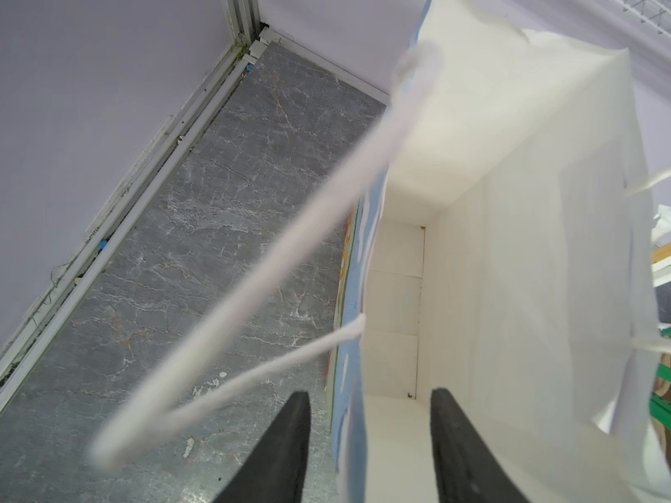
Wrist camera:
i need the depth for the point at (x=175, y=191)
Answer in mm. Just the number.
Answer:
368
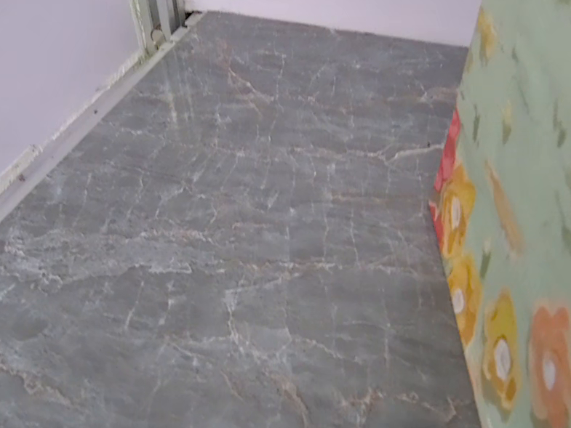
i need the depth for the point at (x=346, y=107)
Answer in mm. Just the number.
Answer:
335
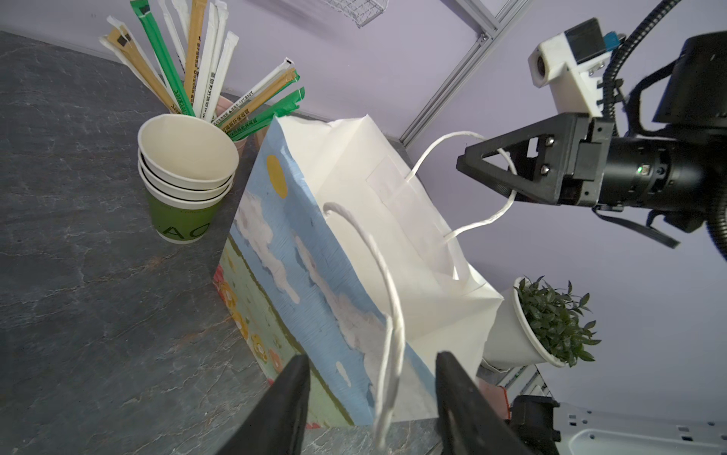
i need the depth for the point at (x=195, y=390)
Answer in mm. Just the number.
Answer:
284
